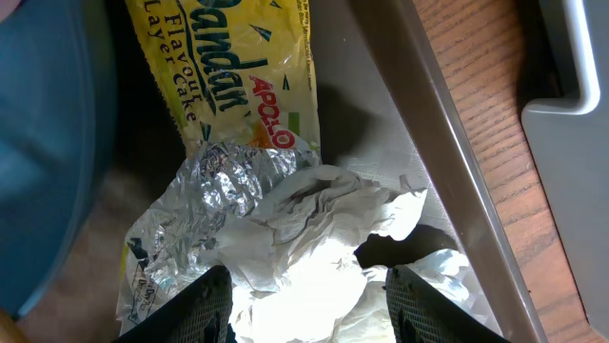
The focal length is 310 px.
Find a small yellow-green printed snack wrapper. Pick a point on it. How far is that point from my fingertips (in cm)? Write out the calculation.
Where the fingertips would meet: at (303, 281), depth: about 9.5 cm
Small yellow-green printed snack wrapper: at (226, 47), depth: about 9.5 cm
Ahead = object depth - fingertip depth = 9.5 - 9.5 = 0.0 cm
Right of the fingertips: about -2.4 cm
Down from the fingertips: about -7.2 cm
Total distance = sqrt(ahead^2 + right^2 + down^2) = sqrt(0.0^2 + (-2.4)^2 + (-7.2)^2) = 7.6 cm
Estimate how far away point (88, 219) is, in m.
0.129
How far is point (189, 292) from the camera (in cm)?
7.4
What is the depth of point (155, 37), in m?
0.095
